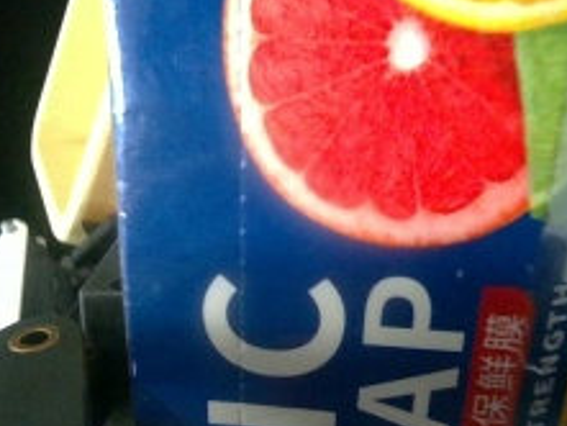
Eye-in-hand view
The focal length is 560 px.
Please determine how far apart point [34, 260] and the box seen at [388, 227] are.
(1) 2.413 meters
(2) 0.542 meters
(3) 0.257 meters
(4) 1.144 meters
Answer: 3
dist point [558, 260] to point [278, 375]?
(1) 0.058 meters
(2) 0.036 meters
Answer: 2
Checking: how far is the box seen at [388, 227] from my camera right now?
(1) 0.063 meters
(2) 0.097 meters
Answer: 1
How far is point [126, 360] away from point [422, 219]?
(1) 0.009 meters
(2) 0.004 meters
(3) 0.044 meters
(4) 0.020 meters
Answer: 3
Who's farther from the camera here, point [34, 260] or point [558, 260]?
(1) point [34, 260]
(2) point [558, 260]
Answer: 1
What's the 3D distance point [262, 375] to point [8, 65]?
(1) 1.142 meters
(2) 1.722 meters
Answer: 1
